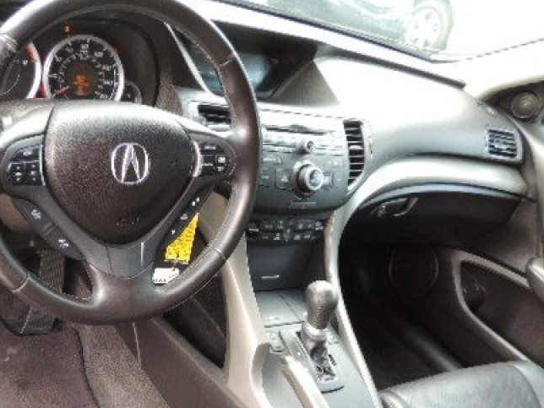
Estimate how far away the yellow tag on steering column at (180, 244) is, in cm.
145.0
